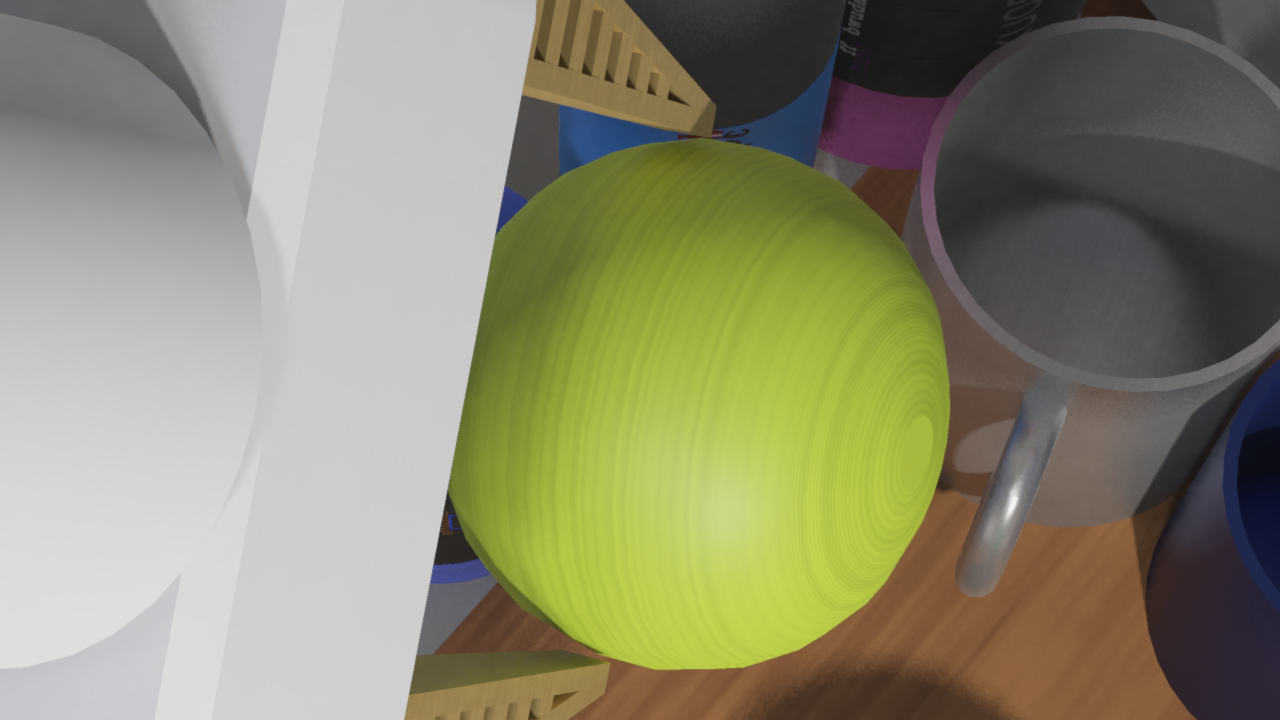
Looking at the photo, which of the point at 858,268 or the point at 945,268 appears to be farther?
the point at 945,268

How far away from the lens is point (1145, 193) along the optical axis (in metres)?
0.716

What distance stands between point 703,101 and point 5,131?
17.4 cm

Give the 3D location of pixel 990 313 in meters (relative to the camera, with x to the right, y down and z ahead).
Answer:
(0.086, -0.011, 0.716)

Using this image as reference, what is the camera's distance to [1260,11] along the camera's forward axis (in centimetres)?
74.0

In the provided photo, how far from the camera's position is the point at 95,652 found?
0.973 ft

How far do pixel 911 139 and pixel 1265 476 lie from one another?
119 millimetres

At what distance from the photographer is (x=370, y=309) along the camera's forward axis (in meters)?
0.306

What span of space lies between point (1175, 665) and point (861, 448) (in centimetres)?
29.6

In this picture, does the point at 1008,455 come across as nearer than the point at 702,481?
No

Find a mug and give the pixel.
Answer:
(1096, 269)

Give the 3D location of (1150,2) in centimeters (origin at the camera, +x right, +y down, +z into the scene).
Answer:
(12.7, -8.9, 72.6)

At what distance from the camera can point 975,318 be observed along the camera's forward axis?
62.2 centimetres

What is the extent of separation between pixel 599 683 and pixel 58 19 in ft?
0.514

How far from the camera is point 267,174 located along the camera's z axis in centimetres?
29.1

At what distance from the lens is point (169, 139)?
0.282 meters

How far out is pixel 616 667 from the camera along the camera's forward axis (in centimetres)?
68.4

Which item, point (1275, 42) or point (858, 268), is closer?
point (858, 268)
